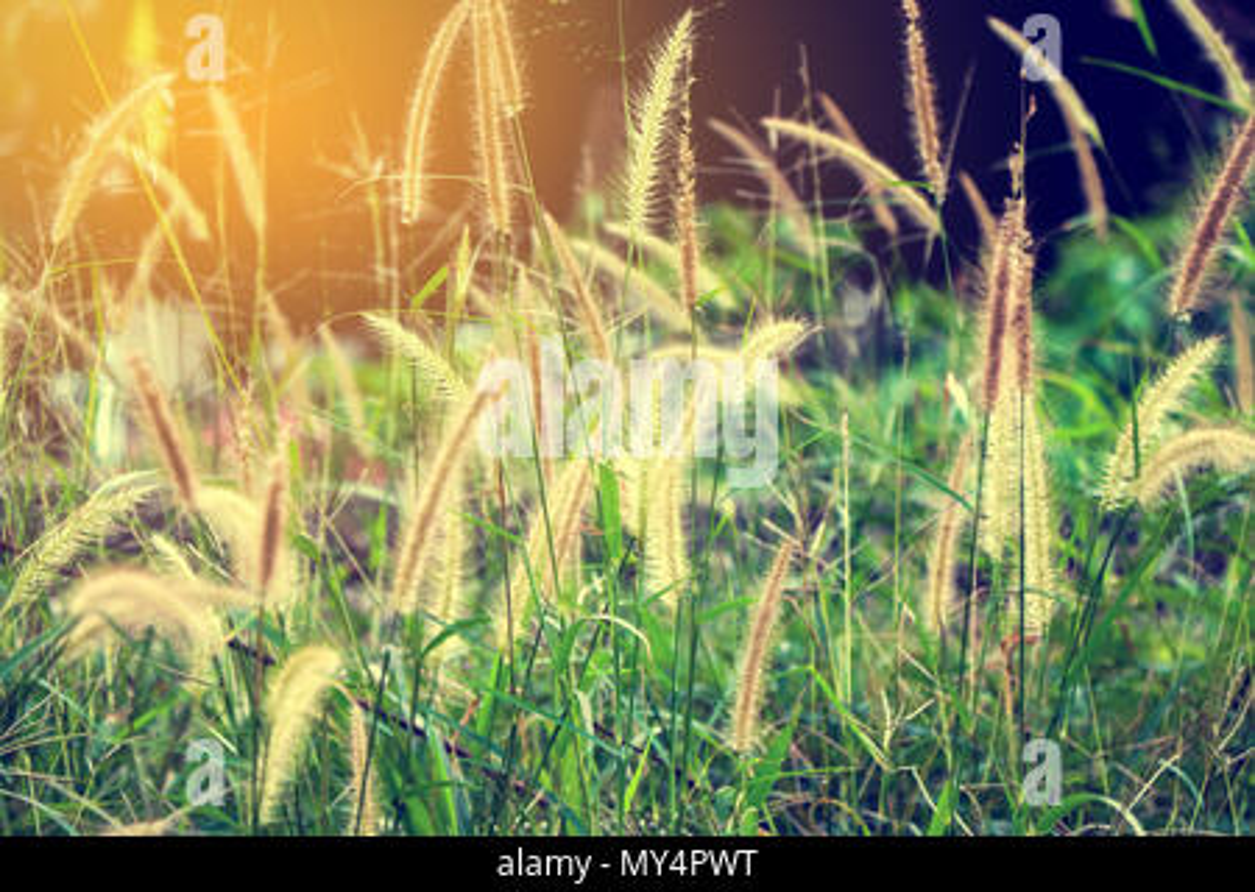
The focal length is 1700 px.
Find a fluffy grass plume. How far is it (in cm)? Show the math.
Pixel: (1008, 380)
Opposite edges: (997, 553), (1016, 202)
Span in the image = √((1016 - 997)² + (553 - 202)²) = 352 px
Actual span ≈ 14.0 cm
Distance from the camera = focal length · actual span / span in the image = 1700 · 14.0 / 352 = 67.6 cm
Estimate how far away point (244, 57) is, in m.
0.941
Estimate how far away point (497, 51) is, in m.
0.687
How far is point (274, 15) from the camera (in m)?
0.960
